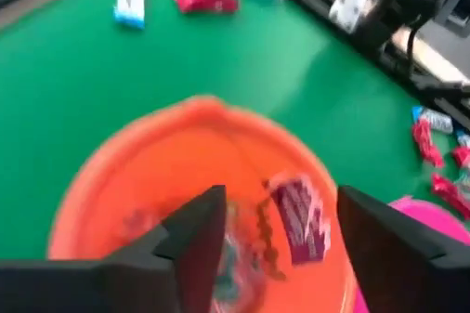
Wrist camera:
[request] Follow the gripper's pointing line: does it get within 3 centimeters of the orange bucket at pixel <202, 145>? Write 1 for yes and 0 for no.
[reply] 0
[request] How far left or right, up or down, and forward or back must the fingertips move to reach the pink bucket at pixel <426, 212>?
[reply] right 13.9 centimeters, then down 8.8 centimeters, then forward 13.4 centimeters
[request] Does reaching the red candy at pixel <422, 132> mean moving the hand left or right?
[reply] right
